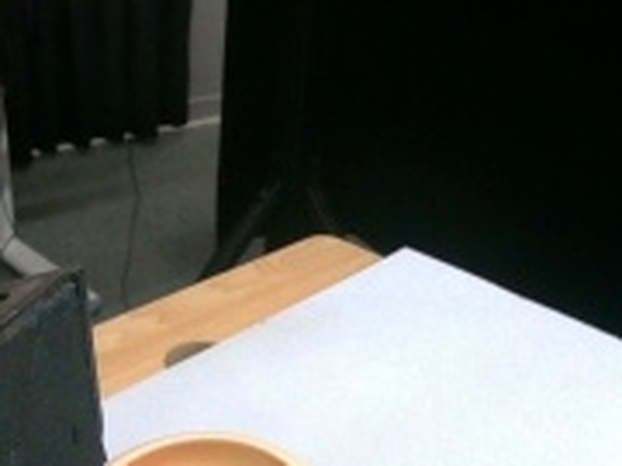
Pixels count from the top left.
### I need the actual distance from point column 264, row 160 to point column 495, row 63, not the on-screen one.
The distance is about 1.9 ft.

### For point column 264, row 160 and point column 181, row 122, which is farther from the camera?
Point column 181, row 122 is further away.

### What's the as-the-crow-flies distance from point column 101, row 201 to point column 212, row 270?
My estimate is 2.3 ft.

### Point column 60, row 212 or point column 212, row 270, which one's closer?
The nearer one is point column 212, row 270.

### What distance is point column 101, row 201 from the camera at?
Point column 101, row 201 sits about 7.2 ft away.

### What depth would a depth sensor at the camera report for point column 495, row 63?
About 4.3 ft.

